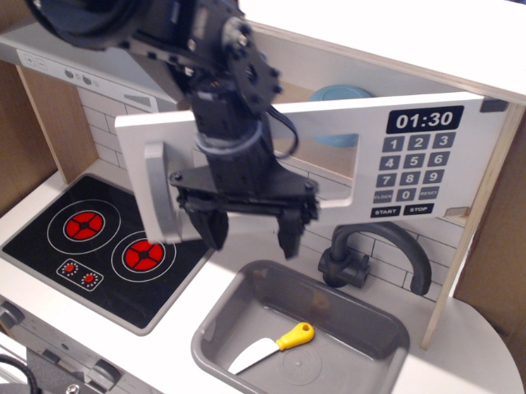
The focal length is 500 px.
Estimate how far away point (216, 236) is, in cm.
37.0
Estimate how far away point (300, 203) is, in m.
0.324
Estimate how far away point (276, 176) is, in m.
0.327
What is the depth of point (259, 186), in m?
0.322
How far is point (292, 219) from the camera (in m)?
0.321
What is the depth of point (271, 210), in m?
0.335
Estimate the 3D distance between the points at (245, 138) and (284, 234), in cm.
7.9
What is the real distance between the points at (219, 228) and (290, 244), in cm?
6.1
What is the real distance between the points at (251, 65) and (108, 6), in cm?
10.4
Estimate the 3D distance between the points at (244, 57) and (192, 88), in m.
0.036
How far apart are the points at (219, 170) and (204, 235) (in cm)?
7.2
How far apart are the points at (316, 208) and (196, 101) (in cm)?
10.7
